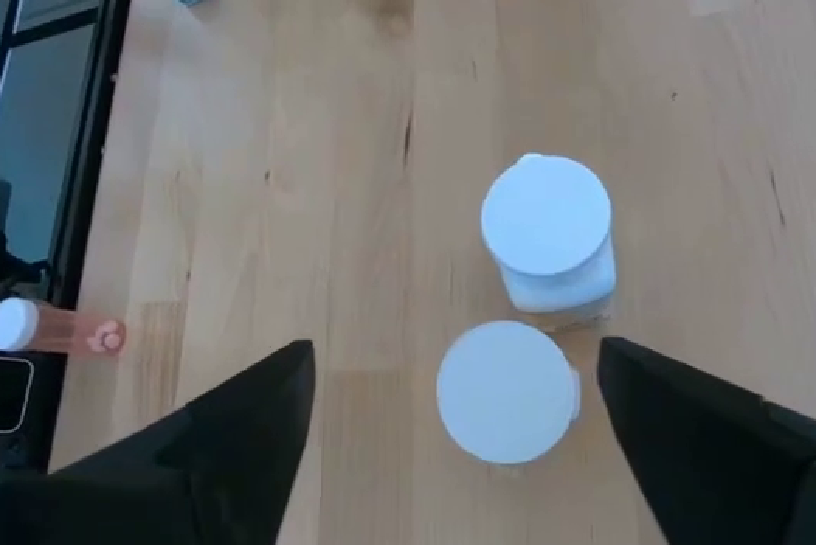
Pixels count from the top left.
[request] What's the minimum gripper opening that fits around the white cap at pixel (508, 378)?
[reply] 1.7 inches
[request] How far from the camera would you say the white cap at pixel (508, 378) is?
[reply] 6.3 inches
